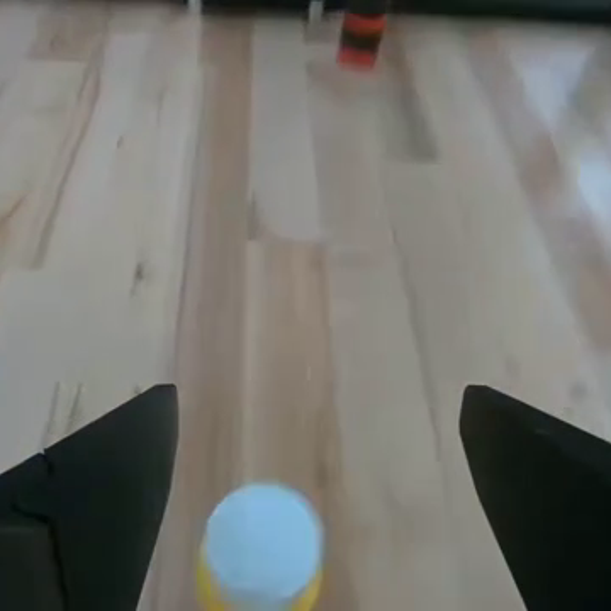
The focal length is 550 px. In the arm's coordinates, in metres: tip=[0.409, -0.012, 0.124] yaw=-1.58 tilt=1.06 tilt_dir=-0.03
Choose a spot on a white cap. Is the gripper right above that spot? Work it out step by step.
White cap: pixel (263, 535)
Going straight down, the gripper lands at: (295, 585)
Offset right in the image ~ -0.013 m
Offset up in the image ~ -0.015 m (as if seen from straight overhead; perspective puts the point's pixel above the landing spot)
Image right, in the arm's axes = (cos(yaw), sin(yaw)) = (cos(-1.58), sin(-1.58)) = (-0.009, -1.000)
Image up, in the arm's axes = (-sin(yaw), cos(yaw)) = (1.000, -0.009)
Move = offset right * image right + offset up * image up = -0.013 * (-0.009, -1.000) + (-0.015) * (1.000, -0.009) = (-0.015, 0.013) m
Target = tip + move = (0.409, -0.012) + (-0.015, 0.013) = (0.394, 0.001) m
Length of the move = sqrt((-0.015)**2 + 0.013**2) = 0.01985 m
Lined up (within 0.02 m)? 0.01985 < 0.02, so yes
